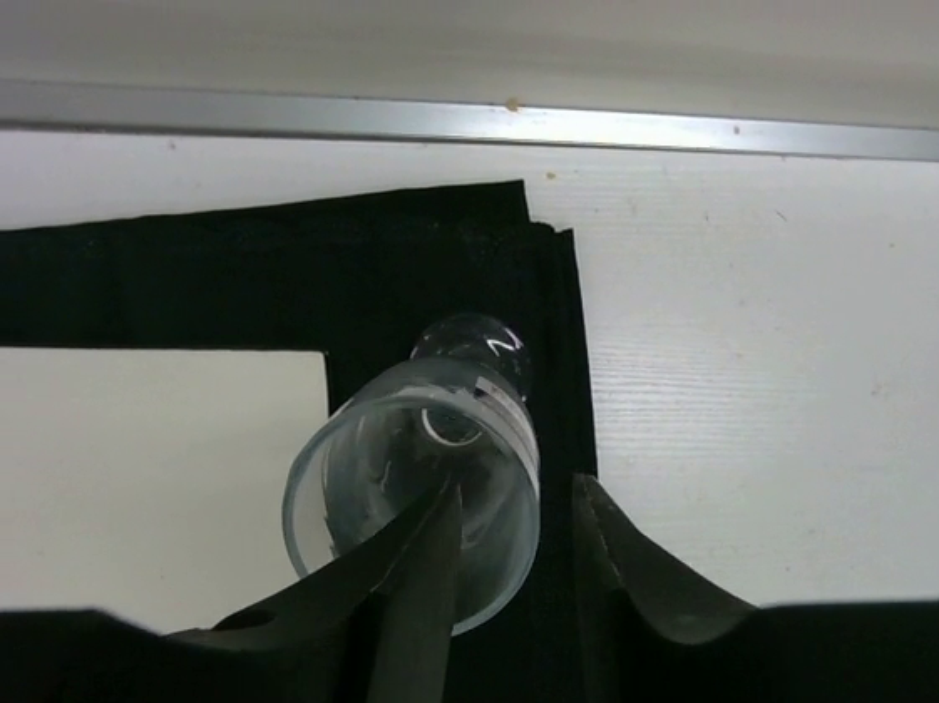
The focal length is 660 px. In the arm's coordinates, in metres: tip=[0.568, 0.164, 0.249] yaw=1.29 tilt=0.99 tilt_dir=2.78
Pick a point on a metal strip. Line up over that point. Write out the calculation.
Metal strip: at (27, 104)
Where the gripper would land: (486, 485)
Offset right in the image: about -0.238 m
Offset up in the image: about 0.201 m
Image right, in the arm's axes = (cos(yaw), sin(yaw)) = (cos(1.29), sin(1.29)) = (0.277, 0.961)
Image up, in the arm's axes = (-sin(yaw), cos(yaw)) = (-0.961, 0.277)
Move = offset right * image right + offset up * image up = -0.238 * (0.277, 0.961) + 0.201 * (-0.961, 0.277) = (-0.259, -0.173) m
Target = tip + move = (0.568, 0.164) + (-0.259, -0.173) = (0.309, -0.009) m
Length of the move = sqrt((-0.259)^2 + (-0.173)^2) = 0.311 m
Lined up already (within 0.02 m)? 0.311 >= 0.02, so no
